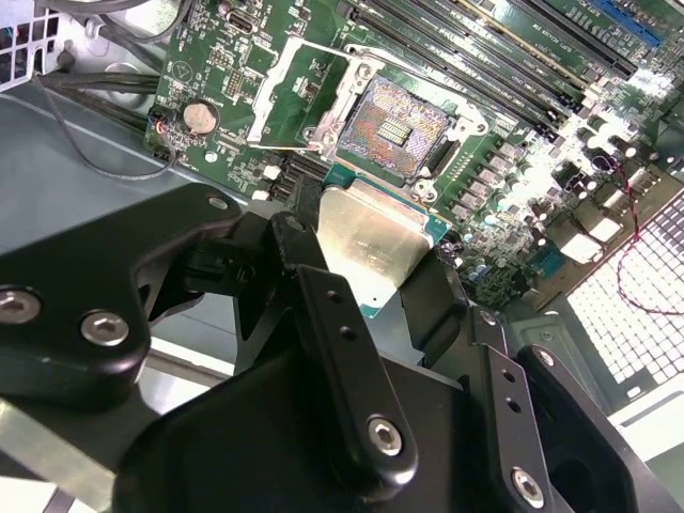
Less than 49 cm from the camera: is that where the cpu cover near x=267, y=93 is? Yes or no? yes
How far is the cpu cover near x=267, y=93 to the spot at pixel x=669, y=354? Best guess: 25.5 cm.
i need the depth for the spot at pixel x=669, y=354 I'd say 22.1 cm.
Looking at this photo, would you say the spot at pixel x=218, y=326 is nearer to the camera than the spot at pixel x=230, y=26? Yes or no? yes
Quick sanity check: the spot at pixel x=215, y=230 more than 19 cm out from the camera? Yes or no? no
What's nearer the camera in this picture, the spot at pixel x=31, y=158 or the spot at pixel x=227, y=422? The nearer one is the spot at pixel x=227, y=422.
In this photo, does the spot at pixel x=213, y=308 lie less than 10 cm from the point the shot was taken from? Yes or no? no
